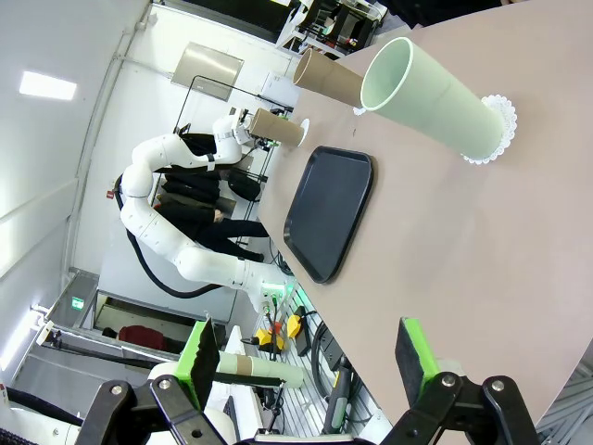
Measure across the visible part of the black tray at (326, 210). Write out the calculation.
True size ≈ 26.3 cm
Edge pixels: (304, 268), (348, 151)
Apparent size = √((348 - 304)² + (268 - 151)²) = 125 px
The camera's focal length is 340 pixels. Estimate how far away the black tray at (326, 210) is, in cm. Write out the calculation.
Depth = focal length · true size / apparent size = 340 · 26.3 / 125 = 71.5 cm
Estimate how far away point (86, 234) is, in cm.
401.6
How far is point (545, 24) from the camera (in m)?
0.27
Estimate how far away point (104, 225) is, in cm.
406.4
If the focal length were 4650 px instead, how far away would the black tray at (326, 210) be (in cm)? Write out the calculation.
Depth = focal length · true size / apparent size = 4650 · 26.3 / 125 = 978.4 cm
